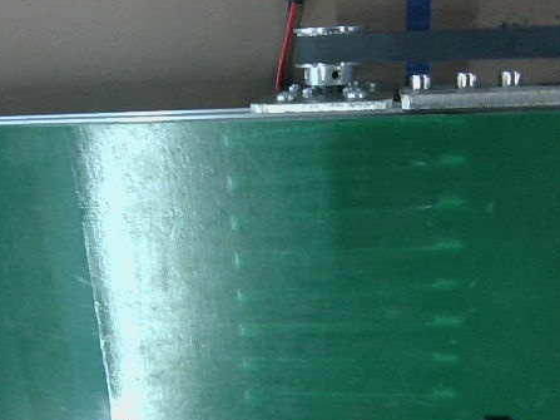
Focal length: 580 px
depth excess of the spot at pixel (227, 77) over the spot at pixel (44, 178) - 1.9 inches
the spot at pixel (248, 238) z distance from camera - 8.4 inches
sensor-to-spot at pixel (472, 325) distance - 8.3 inches
